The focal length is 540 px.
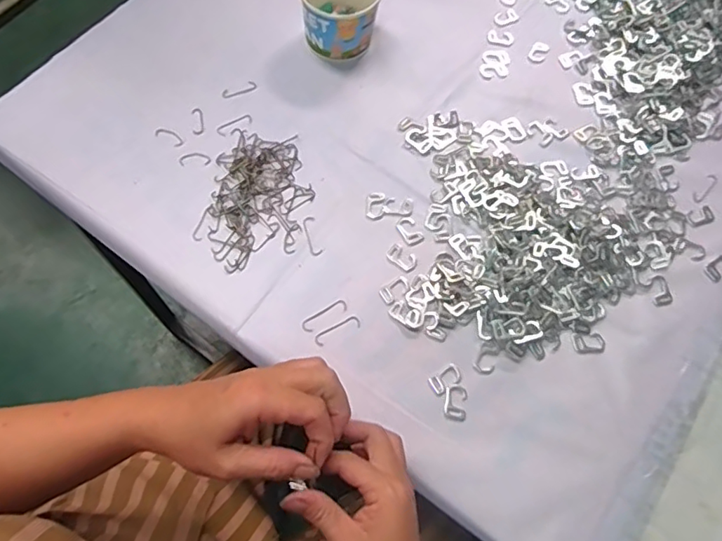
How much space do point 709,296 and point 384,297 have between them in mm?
329

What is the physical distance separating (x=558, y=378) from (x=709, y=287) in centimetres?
19.5

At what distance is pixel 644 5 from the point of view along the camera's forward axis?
0.68m

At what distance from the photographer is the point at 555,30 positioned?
2.259ft

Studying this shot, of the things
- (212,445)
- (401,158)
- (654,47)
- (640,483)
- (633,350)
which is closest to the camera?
(212,445)

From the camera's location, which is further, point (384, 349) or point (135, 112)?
point (135, 112)

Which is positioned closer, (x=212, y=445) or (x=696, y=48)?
(x=212, y=445)

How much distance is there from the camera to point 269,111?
2.002 feet

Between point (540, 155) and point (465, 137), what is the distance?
8.6 centimetres

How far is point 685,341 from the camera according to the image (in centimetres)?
53.3

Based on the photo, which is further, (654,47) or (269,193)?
(654,47)

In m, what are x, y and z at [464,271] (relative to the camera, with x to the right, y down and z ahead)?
(0.103, 0.001, 0.538)

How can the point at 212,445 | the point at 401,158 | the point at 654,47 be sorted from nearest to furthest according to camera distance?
1. the point at 212,445
2. the point at 401,158
3. the point at 654,47

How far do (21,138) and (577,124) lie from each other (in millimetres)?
623

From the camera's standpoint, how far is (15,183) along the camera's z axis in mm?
1383

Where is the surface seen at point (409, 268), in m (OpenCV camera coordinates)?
(0.048, -0.002, 0.545)

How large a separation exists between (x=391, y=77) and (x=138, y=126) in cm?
29.6

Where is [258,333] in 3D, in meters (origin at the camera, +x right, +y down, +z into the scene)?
(-0.098, 0.060, 0.509)

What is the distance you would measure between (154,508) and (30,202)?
3.970 feet

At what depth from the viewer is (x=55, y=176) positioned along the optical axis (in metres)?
0.56

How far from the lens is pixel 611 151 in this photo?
613 mm

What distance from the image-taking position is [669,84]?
0.64 m

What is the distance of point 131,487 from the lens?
1.563 ft
